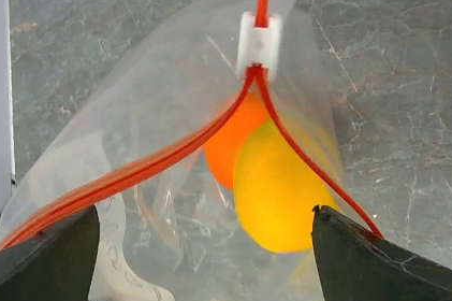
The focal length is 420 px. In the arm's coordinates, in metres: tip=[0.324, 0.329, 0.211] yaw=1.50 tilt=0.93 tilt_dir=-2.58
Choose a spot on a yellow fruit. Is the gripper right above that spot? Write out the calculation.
Yellow fruit: at (277, 189)
Where the gripper would land: (302, 175)
Offset right in the picture ≈ -0.009 m
Offset up in the picture ≈ -0.007 m
Picture right, in the arm's axes = (cos(yaw), sin(yaw)) = (cos(1.50), sin(1.50)) = (0.071, 0.997)
Picture up, in the arm's axes = (-sin(yaw), cos(yaw)) = (-0.997, 0.071)
Move = offset right · picture right + offset up · picture up = -0.009 · (0.071, 0.997) + (-0.007) · (-0.997, 0.071) = (0.006, -0.009) m
Target = tip + move = (0.324, 0.329) + (0.006, -0.009) = (0.330, 0.320) m
Distance to move = √(0.006² + (-0.009)²) = 0.011 m
Lined up (within 0.02 m)? 0.011 < 0.02, so yes
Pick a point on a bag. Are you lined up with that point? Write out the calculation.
Bag: at (201, 208)
Where the gripper would land: (302, 175)
Offset right in the picture ≈ -0.159 m
Offset up in the picture ≈ -0.073 m
Picture right, in the arm's axes = (cos(yaw), sin(yaw)) = (cos(1.50), sin(1.50)) = (0.071, 0.997)
Picture up, in the arm's axes = (-sin(yaw), cos(yaw)) = (-0.997, 0.071)
Move = offset right · picture right + offset up · picture up = -0.159 · (0.071, 0.997) + (-0.073) · (-0.997, 0.071) = (0.061, -0.164) m
Target = tip + move = (0.324, 0.329) + (0.061, -0.164) = (0.385, 0.165) m
Distance to move = √(0.061² + (-0.164)²) = 0.175 m
Lined up (within 0.02 m)? 0.175 ≥ 0.02, so no
